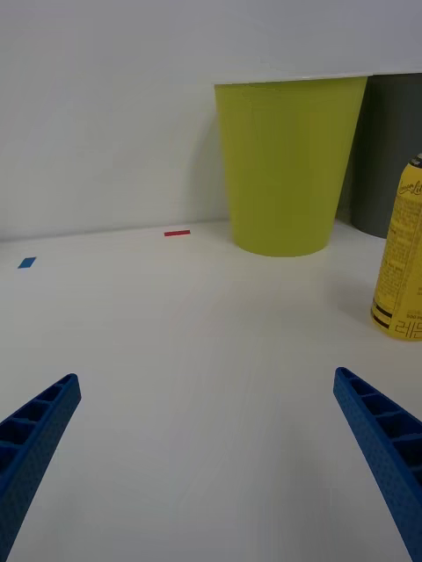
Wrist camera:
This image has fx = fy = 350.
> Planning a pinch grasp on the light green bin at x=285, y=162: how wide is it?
Somewhere near 16.4 centimeters.
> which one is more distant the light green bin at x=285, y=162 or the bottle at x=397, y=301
The light green bin, I'd say.
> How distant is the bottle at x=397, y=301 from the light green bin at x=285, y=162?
Just about 21.6 centimeters.
